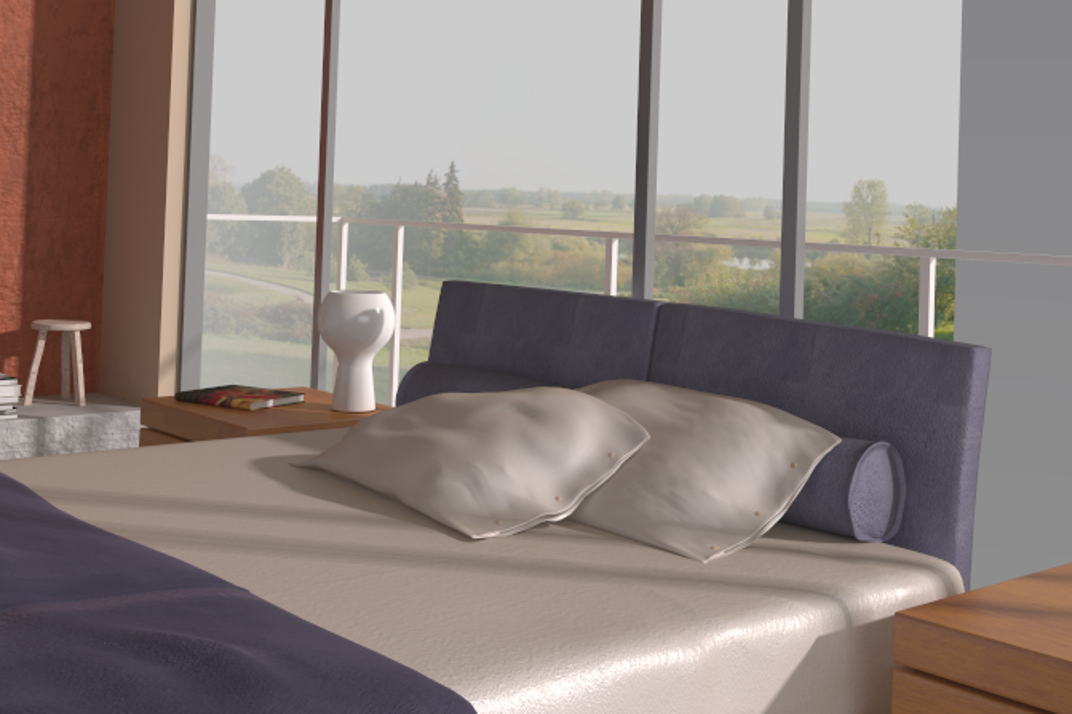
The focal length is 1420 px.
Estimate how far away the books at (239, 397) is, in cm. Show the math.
Endpoints: (179, 391), (300, 403)
True size ≈ 35.9 cm
Size in the image = √((300 − 179)² + (403 − 391)²) = 122 px
Distance = focal length × true size / size in the image = 1420 × 35.9 / 122 = 417.9 cm
